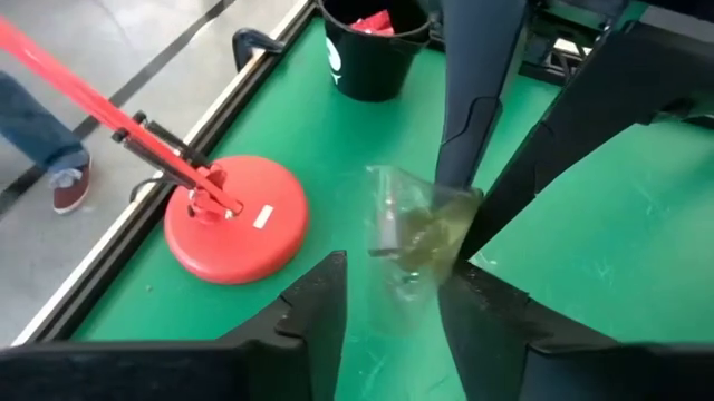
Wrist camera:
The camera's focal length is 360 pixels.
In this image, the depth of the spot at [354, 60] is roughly 45.1 cm.
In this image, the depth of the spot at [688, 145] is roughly 52.1 cm.
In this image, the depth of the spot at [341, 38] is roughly 43.2 cm.
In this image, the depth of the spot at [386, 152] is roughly 47.0 cm.
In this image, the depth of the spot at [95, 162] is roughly 141.1 cm.
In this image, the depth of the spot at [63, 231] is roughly 124.8 cm.
